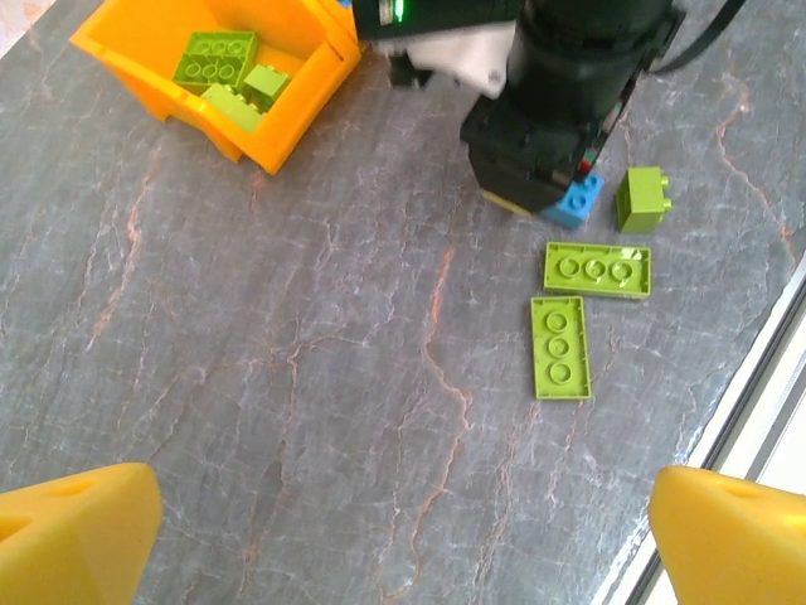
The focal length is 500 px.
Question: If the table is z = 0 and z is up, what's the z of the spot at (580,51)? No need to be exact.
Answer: Around 0.15 m.

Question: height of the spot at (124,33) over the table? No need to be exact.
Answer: Around 0.06 m.

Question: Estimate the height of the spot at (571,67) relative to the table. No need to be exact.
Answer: Around 0.15 m.

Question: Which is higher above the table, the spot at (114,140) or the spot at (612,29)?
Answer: The spot at (612,29).

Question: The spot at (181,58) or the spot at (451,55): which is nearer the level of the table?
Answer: The spot at (181,58).

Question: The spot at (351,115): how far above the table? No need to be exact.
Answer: Around 0.00 m.

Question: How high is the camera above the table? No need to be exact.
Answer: Around 0.32 m.

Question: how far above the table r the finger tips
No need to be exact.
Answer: Around 0.23 m.

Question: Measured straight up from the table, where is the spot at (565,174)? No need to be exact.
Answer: Around 0.10 m.

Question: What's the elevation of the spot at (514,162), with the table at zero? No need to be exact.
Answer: Around 0.11 m.

